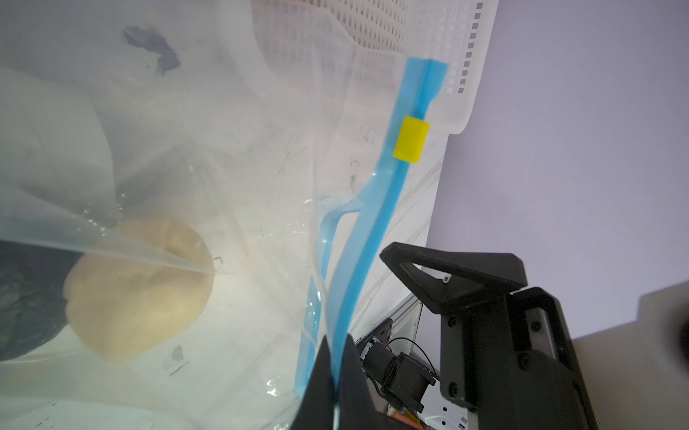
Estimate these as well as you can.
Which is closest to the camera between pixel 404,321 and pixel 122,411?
pixel 122,411
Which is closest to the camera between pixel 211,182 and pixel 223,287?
pixel 211,182
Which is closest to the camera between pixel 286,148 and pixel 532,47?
pixel 286,148
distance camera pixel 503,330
14.1 cm
